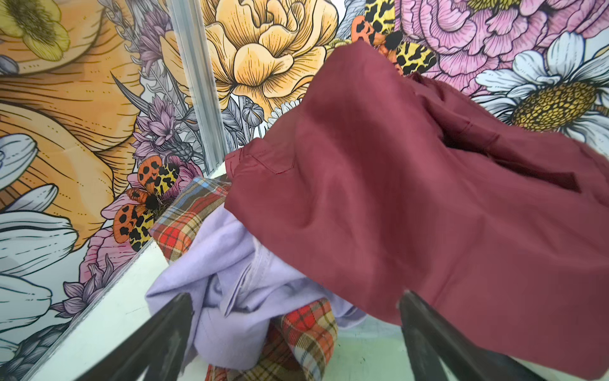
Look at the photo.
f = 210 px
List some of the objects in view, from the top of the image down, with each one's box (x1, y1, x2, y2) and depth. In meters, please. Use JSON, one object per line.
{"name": "dark red cloth", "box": [226, 43, 609, 378], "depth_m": 0.128}
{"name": "red plaid cloth", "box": [151, 178, 337, 381], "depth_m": 0.126}
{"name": "lavender cloth", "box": [146, 204, 366, 370], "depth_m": 0.147}

